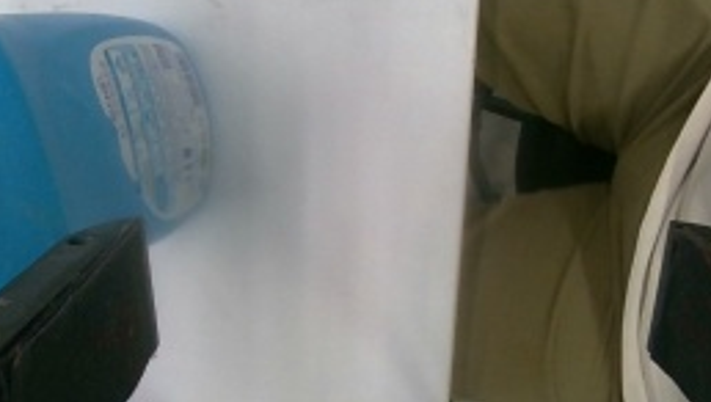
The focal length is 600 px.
I'm trying to tell which is farther from the camera, the bottle at pixel (17, 139) or point (693, 64).

Point (693, 64).

I'd like to know the distance between point (693, 64) and the bottle at pixel (17, 139).

Approximately 37 centimetres.

What is the distance between the camera and point (119, 83)?

Approximately 18 centimetres.

Does the gap between the lens and point (4, 141) exceed 5 centimetres? (yes/no)

Yes.

Say which is nearer to the lens: point (640, 161) or point (241, 78).

Point (241, 78).

Would point (682, 89) be farther from the viewpoint than point (502, 72)? (yes/no)

No.

How far is point (4, 141) away from point (241, 78)?

Approximately 17 centimetres.

